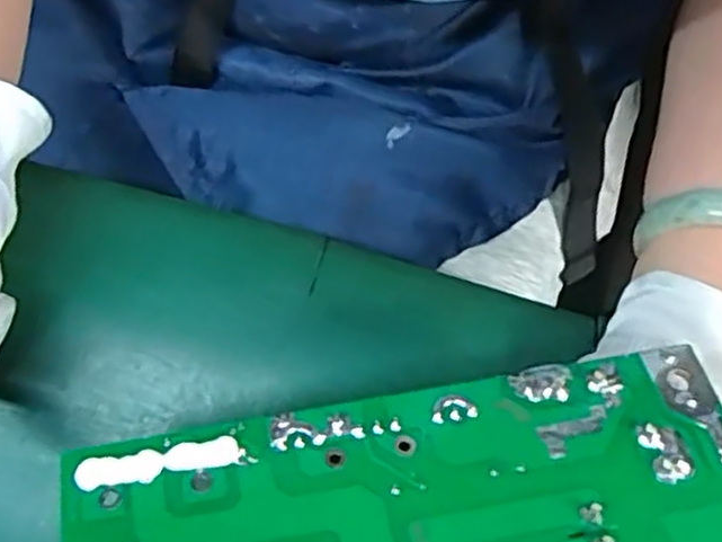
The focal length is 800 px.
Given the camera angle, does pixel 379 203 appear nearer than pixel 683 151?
No

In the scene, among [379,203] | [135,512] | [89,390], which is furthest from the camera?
[379,203]

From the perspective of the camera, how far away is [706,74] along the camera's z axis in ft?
1.135

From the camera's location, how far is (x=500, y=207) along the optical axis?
1.458 ft

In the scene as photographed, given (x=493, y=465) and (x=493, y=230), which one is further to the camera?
(x=493, y=230)

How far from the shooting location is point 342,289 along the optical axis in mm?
340

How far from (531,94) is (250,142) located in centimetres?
15.5

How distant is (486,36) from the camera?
1.431 feet

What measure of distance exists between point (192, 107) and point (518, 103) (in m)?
0.180

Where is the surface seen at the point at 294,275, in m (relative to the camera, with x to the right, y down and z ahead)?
(-0.029, 0.002, 0.340)

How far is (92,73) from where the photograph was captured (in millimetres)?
484

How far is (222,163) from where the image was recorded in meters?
0.420

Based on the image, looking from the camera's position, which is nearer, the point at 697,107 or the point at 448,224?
the point at 697,107

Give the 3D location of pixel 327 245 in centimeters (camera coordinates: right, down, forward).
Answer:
(-1.6, -1.2, 35.0)

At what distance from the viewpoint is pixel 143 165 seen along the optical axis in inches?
19.77

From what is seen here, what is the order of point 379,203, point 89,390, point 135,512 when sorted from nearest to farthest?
point 135,512, point 89,390, point 379,203

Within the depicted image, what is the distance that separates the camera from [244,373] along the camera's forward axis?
0.325 m

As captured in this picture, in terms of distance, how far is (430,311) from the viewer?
345 millimetres

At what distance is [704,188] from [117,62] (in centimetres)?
34.9

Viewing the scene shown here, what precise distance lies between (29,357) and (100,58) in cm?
23.7

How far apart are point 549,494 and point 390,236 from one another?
0.687ft

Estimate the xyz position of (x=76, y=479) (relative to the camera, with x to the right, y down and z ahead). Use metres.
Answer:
(-0.084, 0.061, 0.229)

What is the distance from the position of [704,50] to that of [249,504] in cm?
27.2
